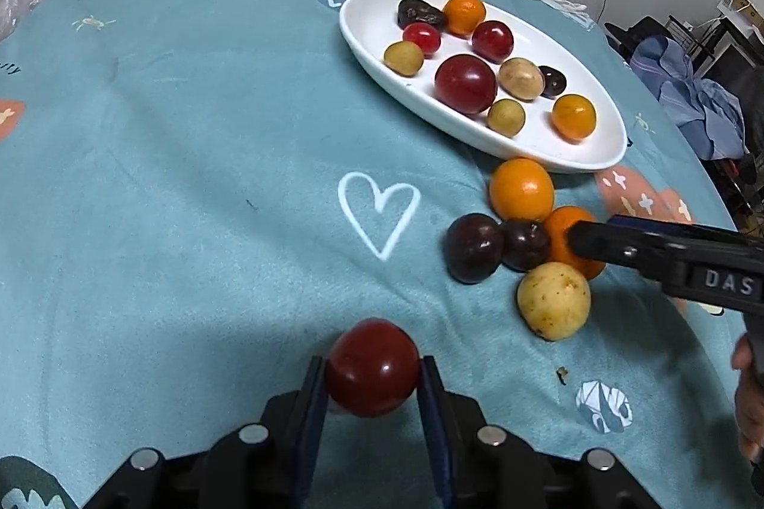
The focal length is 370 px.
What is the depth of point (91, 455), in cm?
10.2
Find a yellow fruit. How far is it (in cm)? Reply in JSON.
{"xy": [553, 301], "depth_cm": 15.6}
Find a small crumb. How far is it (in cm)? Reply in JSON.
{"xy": [562, 375], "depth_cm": 16.4}
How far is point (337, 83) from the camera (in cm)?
22.2
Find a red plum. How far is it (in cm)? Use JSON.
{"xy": [372, 366], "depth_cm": 10.8}
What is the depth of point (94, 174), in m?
0.15
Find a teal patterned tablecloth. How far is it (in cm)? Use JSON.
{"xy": [161, 191], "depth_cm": 15.9}
